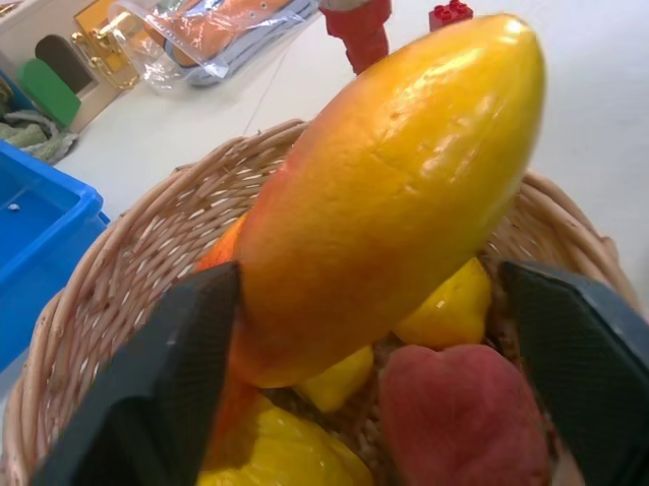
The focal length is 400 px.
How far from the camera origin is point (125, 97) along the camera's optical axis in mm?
544

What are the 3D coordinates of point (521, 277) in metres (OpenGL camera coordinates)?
(0.042, -0.007, -0.086)

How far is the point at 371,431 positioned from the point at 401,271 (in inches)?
4.69

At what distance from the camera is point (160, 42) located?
485mm

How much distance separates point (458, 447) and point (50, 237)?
26.1 cm

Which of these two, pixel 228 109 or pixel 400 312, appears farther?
pixel 228 109

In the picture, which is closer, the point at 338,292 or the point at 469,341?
the point at 338,292

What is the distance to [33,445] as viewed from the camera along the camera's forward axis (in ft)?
0.423

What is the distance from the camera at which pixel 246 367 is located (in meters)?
0.108

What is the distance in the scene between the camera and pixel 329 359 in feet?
0.323

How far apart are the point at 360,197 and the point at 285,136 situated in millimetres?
134

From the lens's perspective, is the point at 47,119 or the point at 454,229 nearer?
the point at 454,229

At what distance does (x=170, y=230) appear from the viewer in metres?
0.203

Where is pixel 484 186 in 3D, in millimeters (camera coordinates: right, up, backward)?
(30, 11, -75)

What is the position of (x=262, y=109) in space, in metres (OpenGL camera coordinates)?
(-0.065, 0.141, -0.422)

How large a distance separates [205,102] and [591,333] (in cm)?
47.7

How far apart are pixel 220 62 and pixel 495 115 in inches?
18.63

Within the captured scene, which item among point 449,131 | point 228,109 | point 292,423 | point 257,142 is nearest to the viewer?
point 449,131

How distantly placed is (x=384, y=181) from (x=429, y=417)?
86 mm

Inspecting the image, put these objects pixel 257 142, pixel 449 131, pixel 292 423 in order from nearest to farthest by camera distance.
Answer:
pixel 449 131, pixel 292 423, pixel 257 142

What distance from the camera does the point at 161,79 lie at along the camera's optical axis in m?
0.518

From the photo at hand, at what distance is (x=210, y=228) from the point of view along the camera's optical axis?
0.213 m

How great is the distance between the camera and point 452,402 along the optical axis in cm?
12.2
